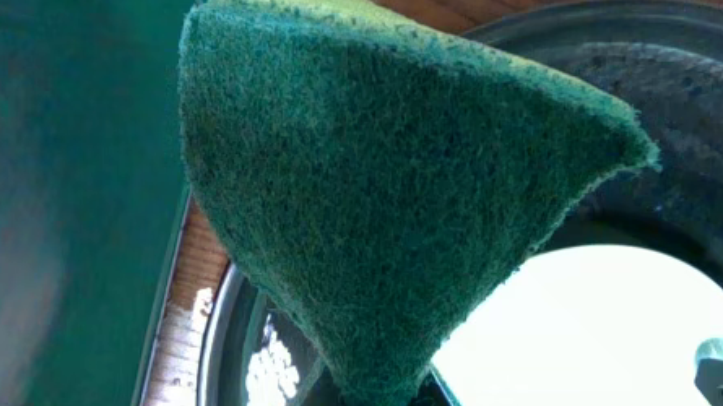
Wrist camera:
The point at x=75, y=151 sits 21.5 centimeters from the camera.
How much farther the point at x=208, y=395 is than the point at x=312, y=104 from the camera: 15.7 centimeters.
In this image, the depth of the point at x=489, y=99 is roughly 6.8 centimeters.
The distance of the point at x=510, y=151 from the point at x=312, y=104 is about 2.7 centimeters.
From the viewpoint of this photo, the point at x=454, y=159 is 6.9 centimeters away.
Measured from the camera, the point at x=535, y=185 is 7.3 centimeters away.
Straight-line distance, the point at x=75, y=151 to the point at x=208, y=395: 11.5 centimeters.
